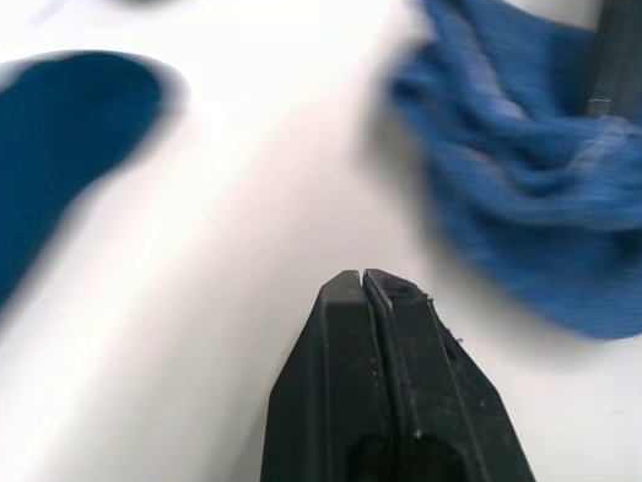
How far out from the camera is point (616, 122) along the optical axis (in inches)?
4.12

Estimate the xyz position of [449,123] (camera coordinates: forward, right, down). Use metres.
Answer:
(0.125, 0.033, -0.030)

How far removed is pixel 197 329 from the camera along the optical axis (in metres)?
0.13

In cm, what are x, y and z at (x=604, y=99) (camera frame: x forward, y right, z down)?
(10.6, 6.2, -3.1)

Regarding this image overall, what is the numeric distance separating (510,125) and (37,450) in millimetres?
134

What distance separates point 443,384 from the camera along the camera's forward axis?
0.06 metres

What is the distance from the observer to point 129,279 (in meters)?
0.14

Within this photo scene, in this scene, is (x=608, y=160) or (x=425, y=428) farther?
(x=608, y=160)

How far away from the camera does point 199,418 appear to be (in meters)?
0.11

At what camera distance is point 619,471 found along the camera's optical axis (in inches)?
4.09

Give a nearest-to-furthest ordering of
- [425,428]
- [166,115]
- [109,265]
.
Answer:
[425,428], [109,265], [166,115]

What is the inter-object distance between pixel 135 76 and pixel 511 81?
0.12 metres

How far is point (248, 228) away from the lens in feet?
0.47

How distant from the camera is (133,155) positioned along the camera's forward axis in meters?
0.16

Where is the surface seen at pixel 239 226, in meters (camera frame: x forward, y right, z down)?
(0.143, -0.024, -0.004)

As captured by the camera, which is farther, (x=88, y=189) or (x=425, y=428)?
(x=88, y=189)

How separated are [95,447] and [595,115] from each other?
0.14 meters

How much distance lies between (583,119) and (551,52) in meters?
0.03

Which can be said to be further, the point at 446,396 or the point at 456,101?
the point at 456,101

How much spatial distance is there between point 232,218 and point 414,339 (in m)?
0.09

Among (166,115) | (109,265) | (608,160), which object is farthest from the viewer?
(166,115)

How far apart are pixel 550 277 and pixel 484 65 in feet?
0.19

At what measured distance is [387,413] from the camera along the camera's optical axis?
0.06 metres
